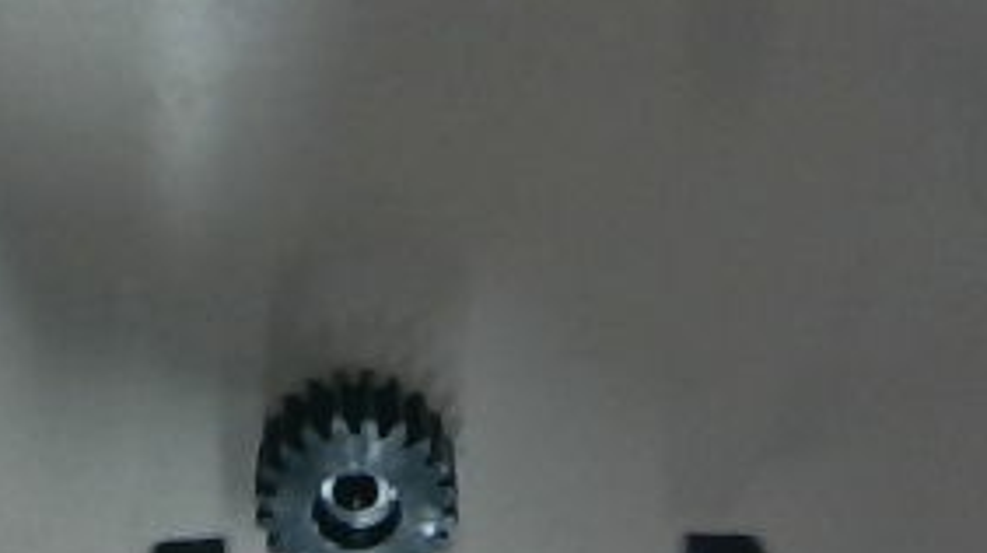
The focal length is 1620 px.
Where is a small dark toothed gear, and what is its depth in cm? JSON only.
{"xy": [355, 460], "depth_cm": 17.1}
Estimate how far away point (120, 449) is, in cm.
18.2
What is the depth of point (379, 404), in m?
0.176
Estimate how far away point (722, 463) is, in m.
0.182
